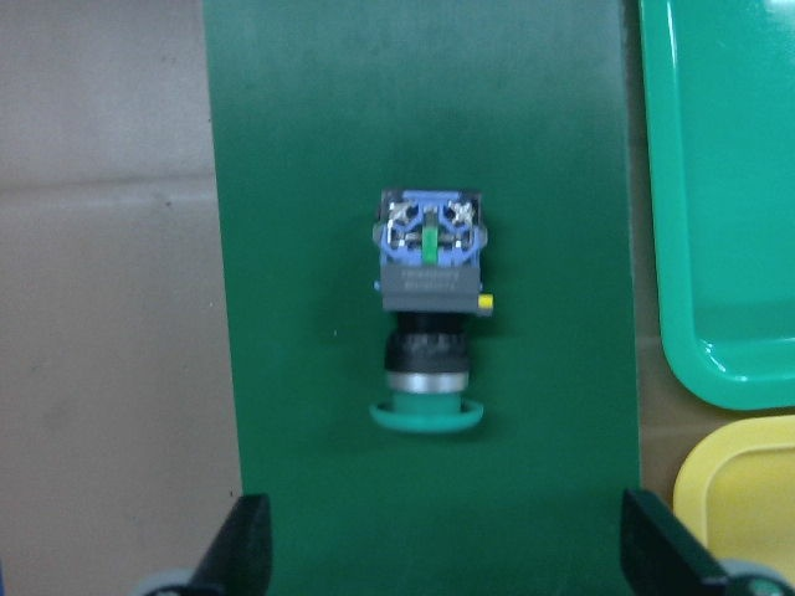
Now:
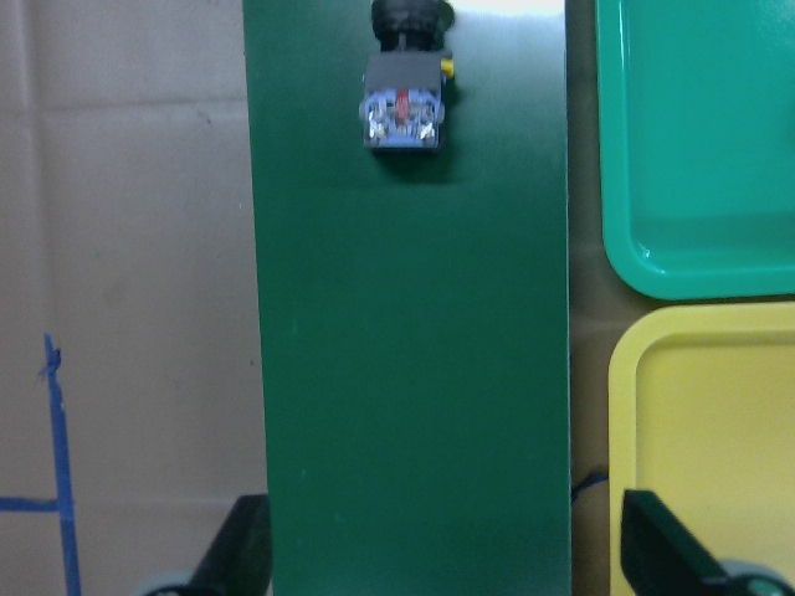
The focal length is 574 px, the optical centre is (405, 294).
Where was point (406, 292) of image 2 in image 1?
[430, 434]
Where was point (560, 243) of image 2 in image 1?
[624, 367]
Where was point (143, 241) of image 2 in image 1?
[91, 351]
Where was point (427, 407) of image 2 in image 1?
[462, 578]
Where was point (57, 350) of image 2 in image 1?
out of view
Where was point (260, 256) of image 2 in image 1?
[238, 395]
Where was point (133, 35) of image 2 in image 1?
[71, 101]
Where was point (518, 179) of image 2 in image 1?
[568, 288]
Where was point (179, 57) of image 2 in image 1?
[129, 127]
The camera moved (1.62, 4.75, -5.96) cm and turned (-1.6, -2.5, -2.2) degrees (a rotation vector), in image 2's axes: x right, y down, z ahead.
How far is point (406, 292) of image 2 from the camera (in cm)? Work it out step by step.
Match in image 1: (430, 434)
Lens distortion: small
Corrected for the turn = (430, 434) rotated by (1.6, 2.5, 2.2) degrees = (450, 419)
Parallax in y = 419 − 292 = 127 px
Pixels from centre = 419 − 294 = 125 px
Depth = (focal length × move down − pixels from centre × move ahead) ÷ parallax = (574 × 4.75 − 125 × (-5.96)) ÷ 127 = (2726.5 − (-745)) ÷ 127 = 3471.5 ÷ 127 = 27.3 cm
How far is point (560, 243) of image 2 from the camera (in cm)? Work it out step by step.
Match in image 1: (624, 367)
Lens distortion: small
Corrected for the turn = (624, 367) rotated by (1.6, 2.5, 2.2) degrees = (650, 361)
Parallax in y = 361 − 243 = 118 px
Pixels from centre = 361 − 294 = 67 px
Depth = (focal length × move down − pixels from centre × move ahead) ÷ parallax = (574 × 4.75 − 67 × (-5.96)) ÷ 118 = (2726.5 − (-399.32)) ÷ 118 = 3125.82 ÷ 118 = 26.5 cm
